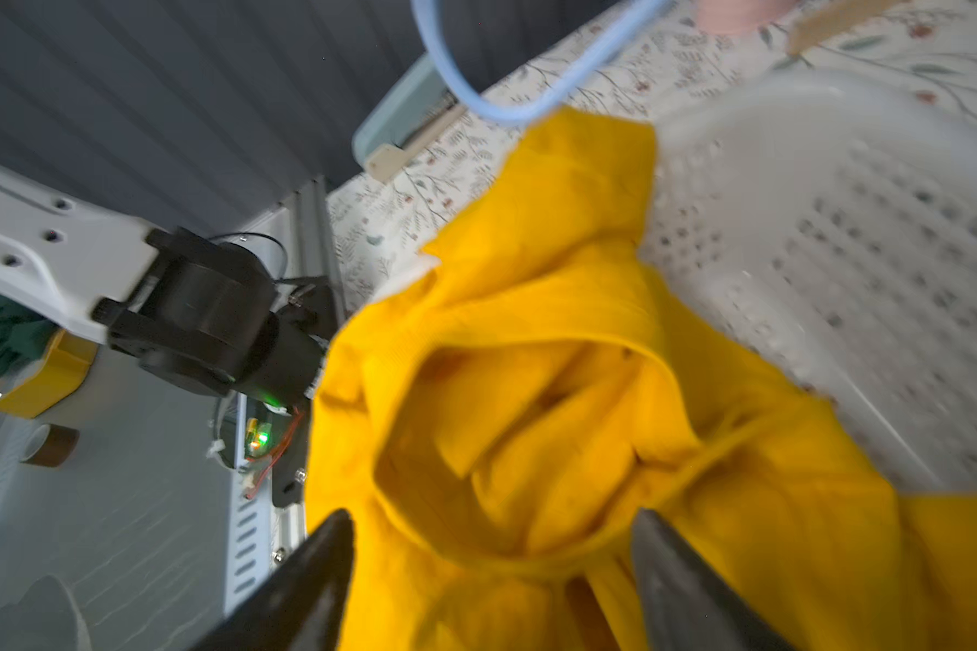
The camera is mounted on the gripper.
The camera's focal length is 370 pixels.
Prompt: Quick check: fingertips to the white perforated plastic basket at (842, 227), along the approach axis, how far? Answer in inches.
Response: 4.7

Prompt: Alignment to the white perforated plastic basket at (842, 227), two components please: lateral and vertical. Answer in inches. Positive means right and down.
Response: +6.6, -1.8

